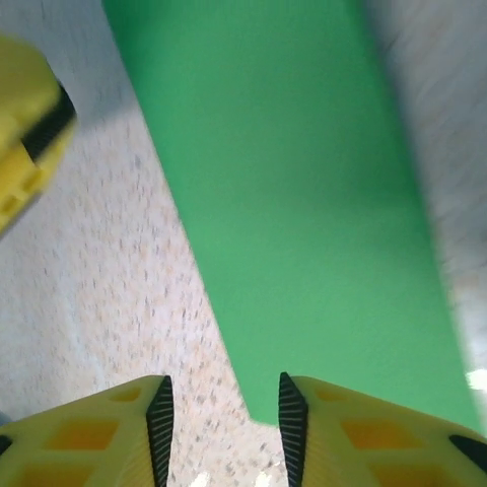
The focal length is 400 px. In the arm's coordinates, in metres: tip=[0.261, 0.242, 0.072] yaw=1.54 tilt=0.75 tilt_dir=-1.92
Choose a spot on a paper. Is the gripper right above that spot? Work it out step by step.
Paper: at (300, 203)
Spot straight below the gripper: (349, 310)
Offset right in the image ≈ -0.020 m
Offset up in the image ≈ 0.036 m
Image right, in the arm's axes = (cos(yaw), sin(yaw)) = (cos(1.54), sin(1.54)) = (0.031, 1.000)
Image up, in the arm's axes = (-sin(yaw), cos(yaw)) = (-1.000, 0.031)
Move = offset right · image right + offset up · image up = -0.020 · (0.031, 1.000) + 0.036 · (-1.000, 0.031) = (-0.037, -0.019) m
Goal = tip + move = (0.261, 0.242) + (-0.037, -0.019) = (0.224, 0.223) m
Distance to move = √((-0.037)² + (-0.019)²) = 0.042 m
Lined up (within 0.02 m)? 0.042 ≥ 0.02, so no
